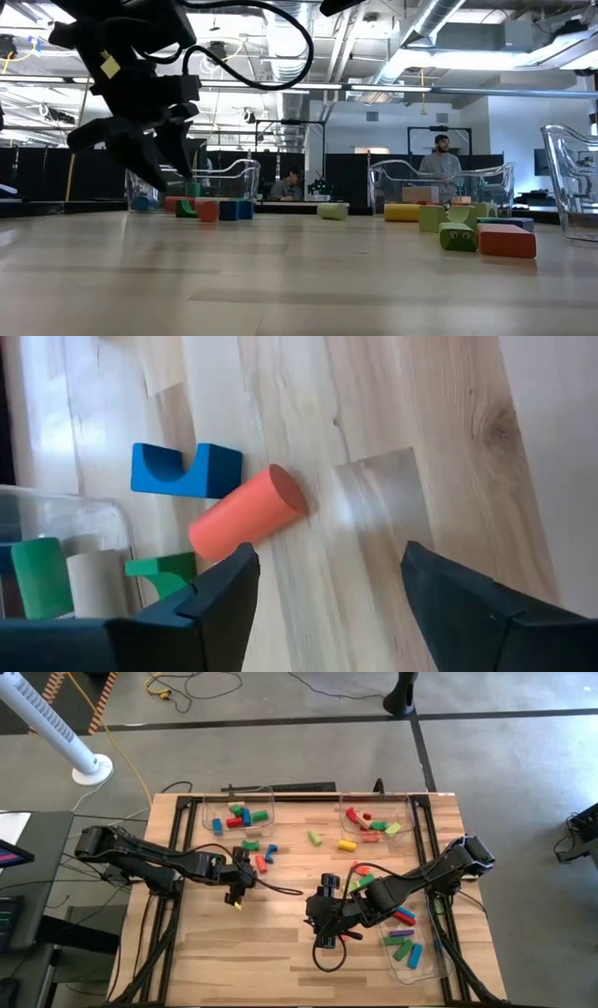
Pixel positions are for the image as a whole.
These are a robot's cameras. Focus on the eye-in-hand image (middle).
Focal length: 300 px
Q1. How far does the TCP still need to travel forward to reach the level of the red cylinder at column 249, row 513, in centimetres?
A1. 4.4

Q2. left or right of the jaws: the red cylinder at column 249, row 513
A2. left

